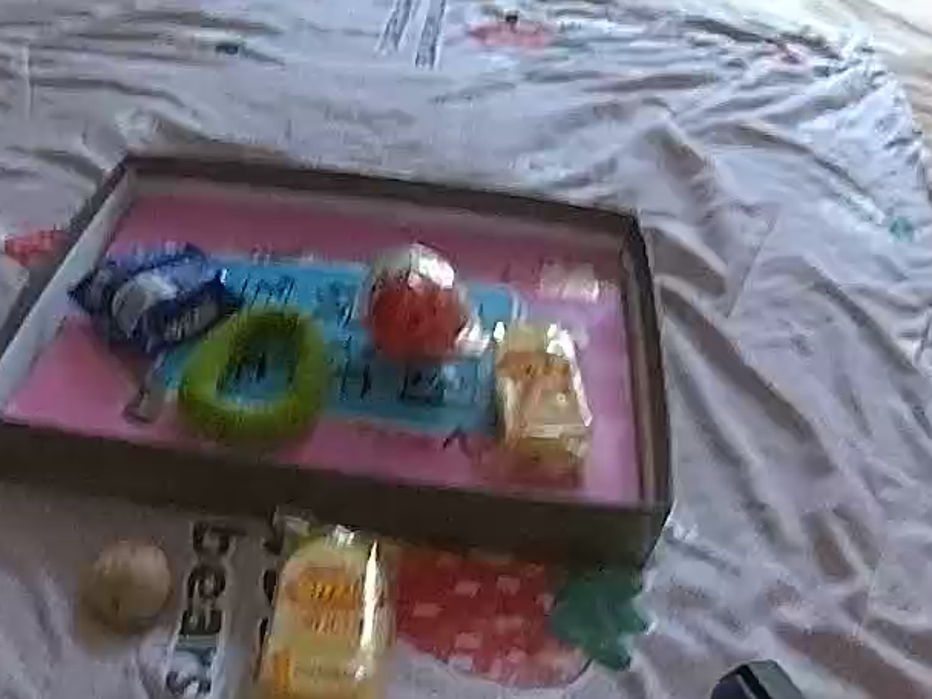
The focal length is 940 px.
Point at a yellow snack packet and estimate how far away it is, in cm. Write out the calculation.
Pixel: (318, 673)
Opposite edges: (266, 637), (386, 650)
Apparent size = sqrt((386 - 266)^2 + (650 - 637)^2) = 121 px
Actual size: about 4.0 cm
Distance = focal length * actual size / apparent size = 940 * 4.0 / 121 = 31.1 cm
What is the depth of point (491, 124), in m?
0.627
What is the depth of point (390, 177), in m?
0.530
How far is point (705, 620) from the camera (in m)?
0.344
